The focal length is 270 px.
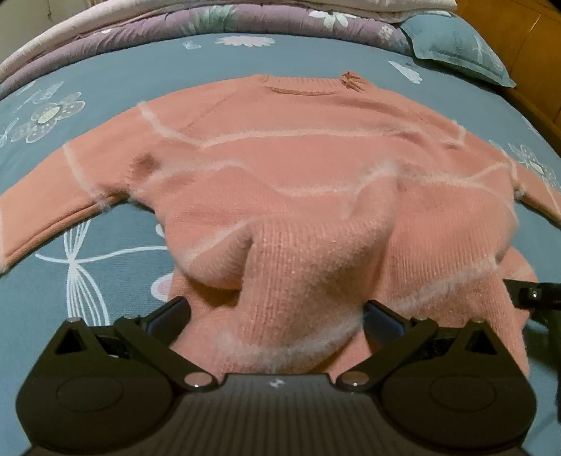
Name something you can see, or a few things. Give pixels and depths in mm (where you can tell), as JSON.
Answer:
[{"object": "pink knit sweater", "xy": [279, 115], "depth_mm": 278}, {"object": "blue bedspread", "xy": [100, 79], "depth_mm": 388}, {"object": "blue pillow", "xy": [454, 46], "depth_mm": 517}, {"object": "wooden headboard", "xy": [530, 39]}]

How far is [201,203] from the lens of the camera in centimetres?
16.3

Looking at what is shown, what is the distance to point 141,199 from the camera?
7.33 inches

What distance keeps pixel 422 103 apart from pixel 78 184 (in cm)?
50.2

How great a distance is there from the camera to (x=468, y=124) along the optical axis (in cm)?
36.6

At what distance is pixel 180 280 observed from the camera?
0.463 ft

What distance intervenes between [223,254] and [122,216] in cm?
11.8

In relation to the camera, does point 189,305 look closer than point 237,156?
Yes

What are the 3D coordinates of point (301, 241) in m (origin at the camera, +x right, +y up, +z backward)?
(0.008, -0.005, -0.107)

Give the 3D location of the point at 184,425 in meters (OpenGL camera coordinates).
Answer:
(-0.020, -0.040, -0.041)

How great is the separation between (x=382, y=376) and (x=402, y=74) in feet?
2.01

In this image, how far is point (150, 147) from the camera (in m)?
0.22

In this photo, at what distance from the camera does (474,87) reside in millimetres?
572

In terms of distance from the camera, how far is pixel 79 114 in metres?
0.29

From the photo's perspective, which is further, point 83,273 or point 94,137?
point 94,137

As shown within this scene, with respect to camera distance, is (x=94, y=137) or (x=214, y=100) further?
(x=214, y=100)

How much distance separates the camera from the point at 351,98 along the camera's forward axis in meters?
0.32

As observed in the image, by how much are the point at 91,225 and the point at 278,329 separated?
0.563ft
